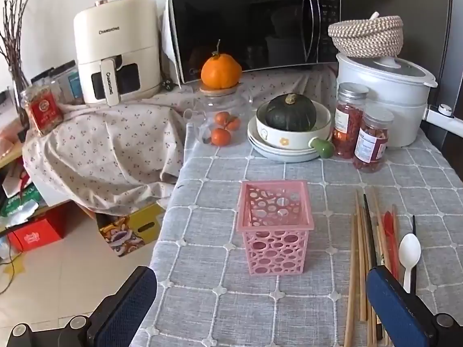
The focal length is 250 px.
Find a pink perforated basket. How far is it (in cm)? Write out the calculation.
Location: (274, 216)
Opposite edges: (274, 180), (277, 274)
Size in the image = sqrt((277 - 274)^2 + (274 - 180)^2) = 94 px
True size ≈ 12.0 cm
Depth = focal length * true size / size in the image = 250 * 12.0 / 94 = 31.9 cm
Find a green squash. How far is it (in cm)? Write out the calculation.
Location: (292, 112)
Opposite edges: (266, 110), (316, 114)
Size in the image = sqrt((316 - 266)^2 + (114 - 110)^2) = 50 px
True size ≈ 9.7 cm
Depth = focal length * true size / size in the image = 250 * 9.7 / 50 = 48.5 cm
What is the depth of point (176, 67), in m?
0.515
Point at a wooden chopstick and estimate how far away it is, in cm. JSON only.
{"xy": [348, 339], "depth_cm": 24.0}
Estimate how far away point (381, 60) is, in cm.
45.3
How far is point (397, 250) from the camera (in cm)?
32.4
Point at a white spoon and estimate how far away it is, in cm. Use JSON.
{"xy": [409, 247], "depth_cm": 31.3}
